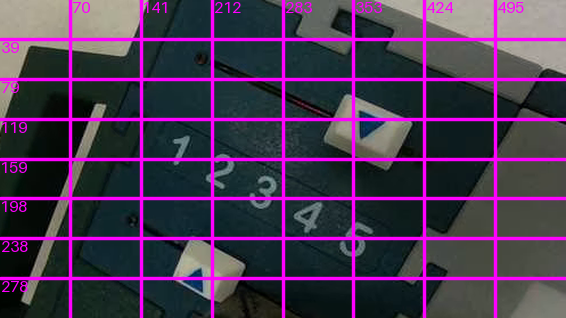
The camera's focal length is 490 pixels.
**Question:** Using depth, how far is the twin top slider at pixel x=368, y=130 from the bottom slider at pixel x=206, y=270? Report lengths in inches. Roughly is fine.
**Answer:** 2 inches

